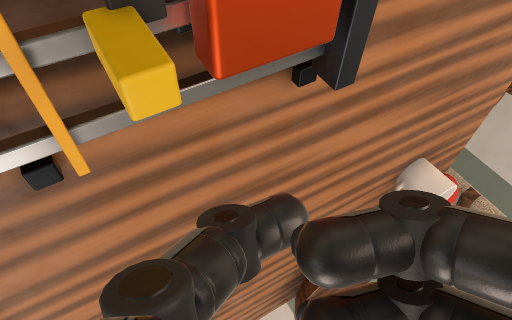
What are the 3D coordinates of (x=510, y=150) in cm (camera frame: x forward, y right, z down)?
(288.2, 203.5, -7.6)

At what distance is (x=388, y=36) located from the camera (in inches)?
15.39

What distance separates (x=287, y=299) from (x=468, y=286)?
40.32 inches

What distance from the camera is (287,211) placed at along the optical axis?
0.378ft

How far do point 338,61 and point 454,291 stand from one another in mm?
222

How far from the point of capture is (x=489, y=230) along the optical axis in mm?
72

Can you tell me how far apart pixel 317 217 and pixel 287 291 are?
0.374m

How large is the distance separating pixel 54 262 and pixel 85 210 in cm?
7.8

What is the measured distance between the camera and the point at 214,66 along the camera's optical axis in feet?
0.672

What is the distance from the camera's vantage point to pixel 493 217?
0.249 feet

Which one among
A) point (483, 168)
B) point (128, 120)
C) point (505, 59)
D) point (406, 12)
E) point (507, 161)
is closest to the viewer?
point (128, 120)

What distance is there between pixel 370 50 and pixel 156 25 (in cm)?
26.5

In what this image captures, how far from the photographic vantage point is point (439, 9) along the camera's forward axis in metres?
0.406

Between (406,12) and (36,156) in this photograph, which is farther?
(406,12)

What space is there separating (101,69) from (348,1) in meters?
0.175

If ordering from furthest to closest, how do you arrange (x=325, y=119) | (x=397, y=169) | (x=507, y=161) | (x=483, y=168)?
(x=483, y=168) → (x=507, y=161) → (x=397, y=169) → (x=325, y=119)

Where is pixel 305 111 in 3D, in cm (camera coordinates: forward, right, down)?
(40.8, 5.6, -5.5)

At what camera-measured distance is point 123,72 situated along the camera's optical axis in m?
0.132

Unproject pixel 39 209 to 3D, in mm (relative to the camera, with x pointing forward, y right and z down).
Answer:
(303, -182, 42)

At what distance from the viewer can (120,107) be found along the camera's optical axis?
0.759 feet

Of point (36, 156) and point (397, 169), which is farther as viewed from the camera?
point (397, 169)

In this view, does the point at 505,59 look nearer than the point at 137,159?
No

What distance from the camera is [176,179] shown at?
372mm
